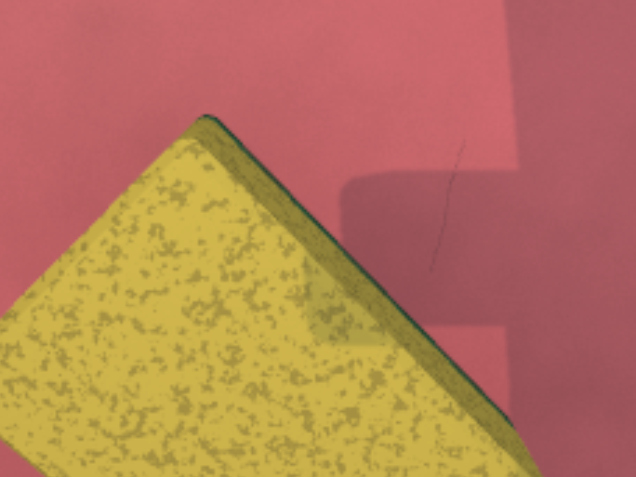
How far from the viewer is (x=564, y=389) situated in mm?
172

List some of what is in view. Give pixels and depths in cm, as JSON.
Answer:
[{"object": "sponge", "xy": [258, 417], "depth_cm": 13.0}]

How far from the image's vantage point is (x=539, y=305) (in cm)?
16.7

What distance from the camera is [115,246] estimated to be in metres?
0.12

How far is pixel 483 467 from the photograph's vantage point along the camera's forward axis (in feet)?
0.44

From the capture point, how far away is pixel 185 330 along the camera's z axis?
0.12m

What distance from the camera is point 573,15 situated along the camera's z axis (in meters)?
0.15
